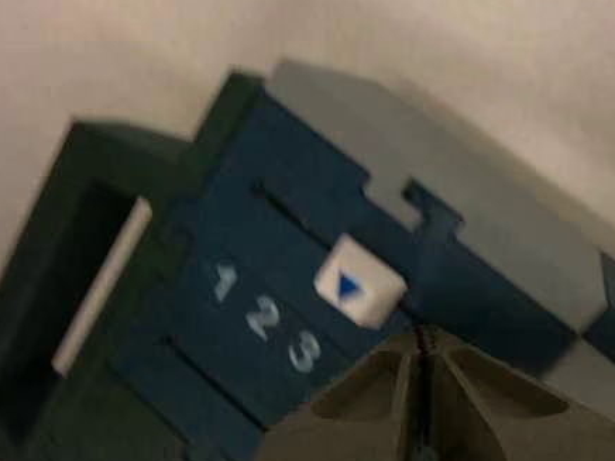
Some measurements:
Going straight from the point at column 279, row 243 to the top slider near column 360, row 282 covers 29 millimetres.
Going straight from the point at column 241, row 130 to the point at column 377, row 334 covers 64 millimetres.
Going straight from the point at column 4, row 38 to the point at column 258, row 420 covers 240 millimetres.
Going straight from the point at column 491, row 241 to the point at column 172, row 123 covers 178 millimetres.
The top slider near column 360, row 282 appears at a camera distance of 142 millimetres.
Along the depth axis, the point at column 172, row 123 lies beyond the point at column 279, row 243 by 114 millimetres.
